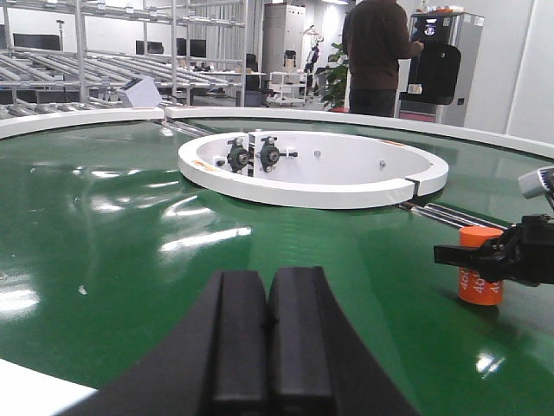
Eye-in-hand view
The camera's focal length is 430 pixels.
the point at (491, 197) depth (from camera): 877mm
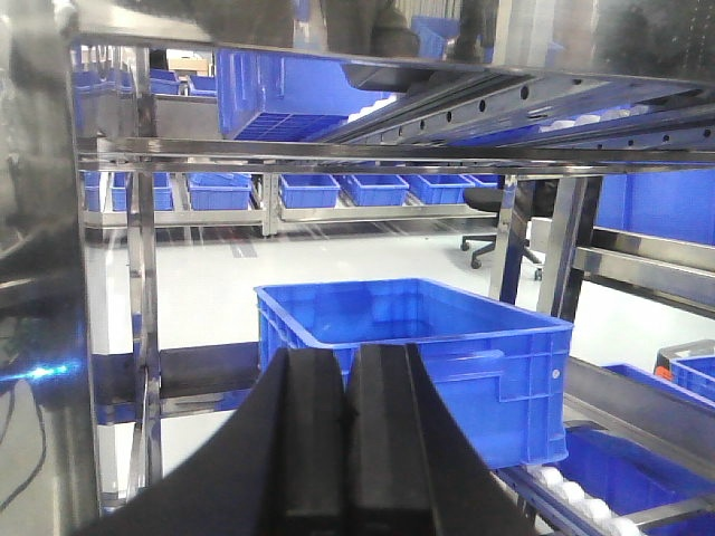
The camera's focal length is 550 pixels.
the point at (408, 427) depth (from camera): 90mm
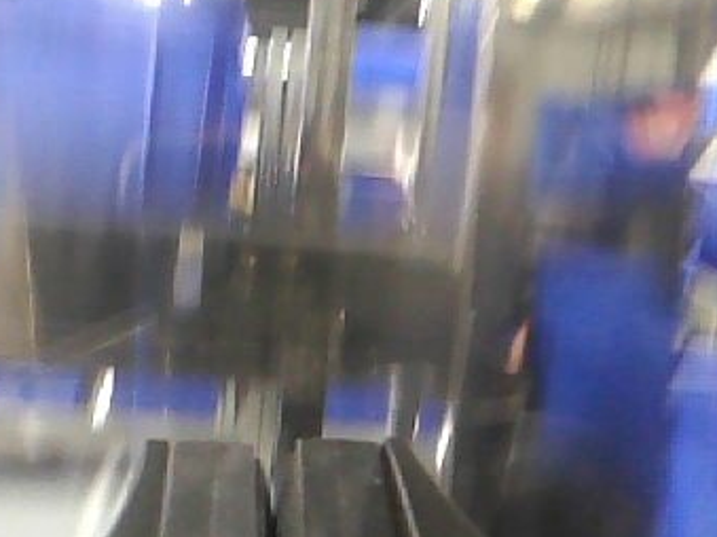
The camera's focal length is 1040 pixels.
the point at (174, 159) depth (from camera): 723mm
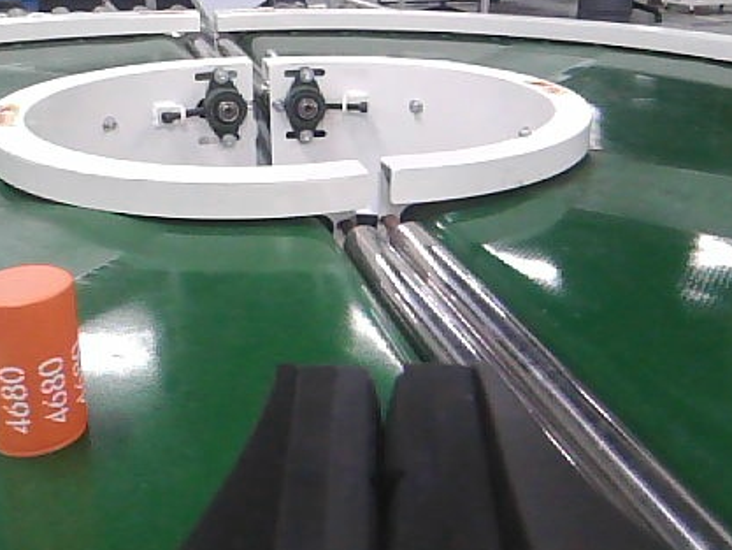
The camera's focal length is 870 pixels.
the point at (41, 306) depth (from camera): 394mm
